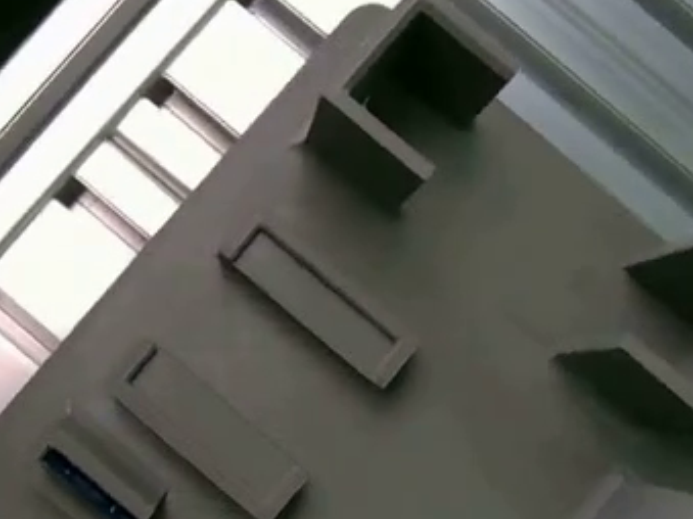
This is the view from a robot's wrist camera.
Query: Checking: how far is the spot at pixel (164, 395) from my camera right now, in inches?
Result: approximately 8.3 inches
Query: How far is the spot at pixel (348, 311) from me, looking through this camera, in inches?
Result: approximately 8.7 inches
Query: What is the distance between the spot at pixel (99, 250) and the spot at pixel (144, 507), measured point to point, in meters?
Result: approximately 0.077 meters
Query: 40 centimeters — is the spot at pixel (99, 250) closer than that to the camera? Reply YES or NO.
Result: YES
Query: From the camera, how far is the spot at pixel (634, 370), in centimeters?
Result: approximately 20.6 centimeters
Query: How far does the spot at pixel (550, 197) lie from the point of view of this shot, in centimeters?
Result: approximately 24.5 centimeters
